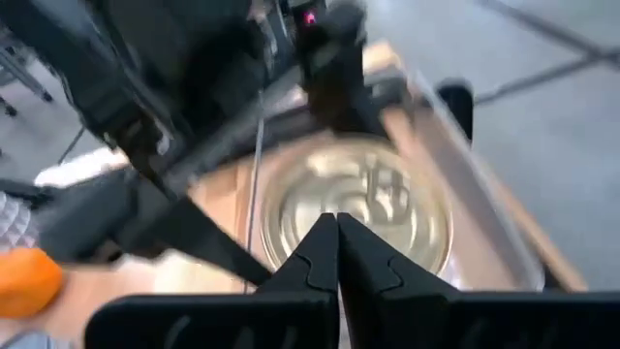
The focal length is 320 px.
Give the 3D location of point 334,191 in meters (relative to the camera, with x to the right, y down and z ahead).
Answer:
(0.013, 0.010, 0.160)

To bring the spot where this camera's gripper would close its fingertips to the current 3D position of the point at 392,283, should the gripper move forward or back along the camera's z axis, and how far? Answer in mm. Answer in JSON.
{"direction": "back", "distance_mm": 48}

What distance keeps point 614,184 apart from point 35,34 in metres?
1.547

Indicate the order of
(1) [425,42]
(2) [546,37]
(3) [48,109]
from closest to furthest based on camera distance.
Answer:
(2) [546,37] → (1) [425,42] → (3) [48,109]

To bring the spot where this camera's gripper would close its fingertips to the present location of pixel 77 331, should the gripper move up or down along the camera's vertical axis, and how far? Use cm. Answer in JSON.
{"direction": "down", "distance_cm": 15.3}

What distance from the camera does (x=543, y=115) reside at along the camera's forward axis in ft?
4.526

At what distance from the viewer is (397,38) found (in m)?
2.325

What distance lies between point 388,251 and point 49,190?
1.851ft

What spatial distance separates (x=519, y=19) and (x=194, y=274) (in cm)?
242.3

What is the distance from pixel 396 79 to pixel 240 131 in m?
0.313

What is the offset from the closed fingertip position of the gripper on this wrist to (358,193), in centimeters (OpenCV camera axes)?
(1.5, -0.8, 5.1)

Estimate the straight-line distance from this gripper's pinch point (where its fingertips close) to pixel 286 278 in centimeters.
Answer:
4.9

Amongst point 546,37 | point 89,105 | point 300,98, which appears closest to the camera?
point 89,105

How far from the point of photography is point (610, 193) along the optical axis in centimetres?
106.1

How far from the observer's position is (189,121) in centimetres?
15.6

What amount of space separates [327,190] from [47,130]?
12.860 feet

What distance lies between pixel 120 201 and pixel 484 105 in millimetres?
1751

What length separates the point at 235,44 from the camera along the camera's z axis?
0.148 meters

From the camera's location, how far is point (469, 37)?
2012 mm

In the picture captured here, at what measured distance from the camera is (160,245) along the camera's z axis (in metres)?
0.134

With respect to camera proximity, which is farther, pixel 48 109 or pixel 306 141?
pixel 48 109

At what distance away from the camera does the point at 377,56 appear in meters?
0.501

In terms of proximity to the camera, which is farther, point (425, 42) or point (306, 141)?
point (425, 42)

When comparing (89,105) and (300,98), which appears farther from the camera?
(300,98)

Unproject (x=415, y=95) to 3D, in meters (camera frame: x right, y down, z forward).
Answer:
(0.132, -0.095, 0.388)

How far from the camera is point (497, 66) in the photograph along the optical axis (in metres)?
1.712

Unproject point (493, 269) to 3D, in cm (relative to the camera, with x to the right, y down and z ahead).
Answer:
(14.8, 7.7, 24.9)
